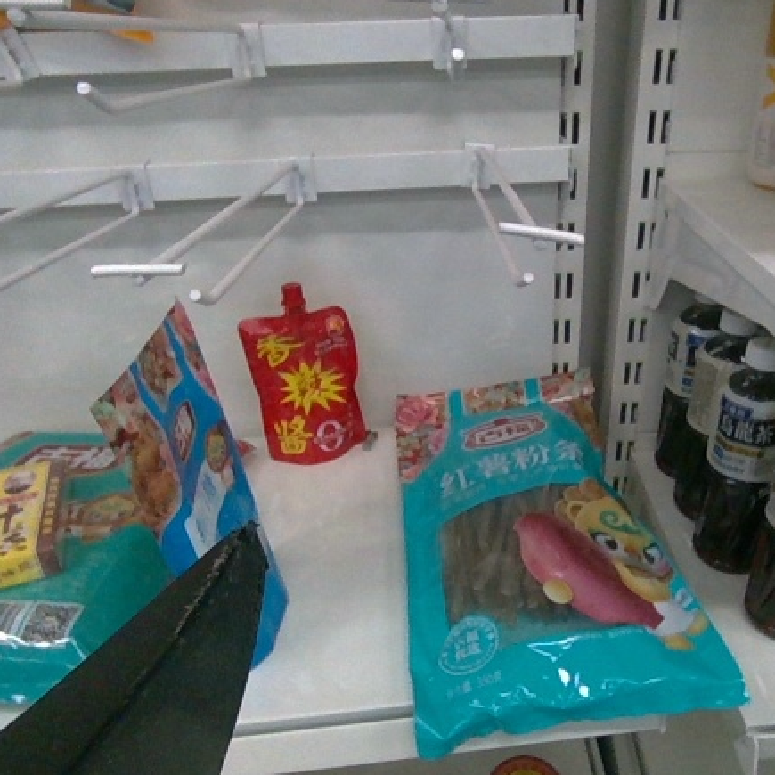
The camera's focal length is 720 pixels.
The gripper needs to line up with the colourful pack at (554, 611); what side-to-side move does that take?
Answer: Right 3.7 centimetres
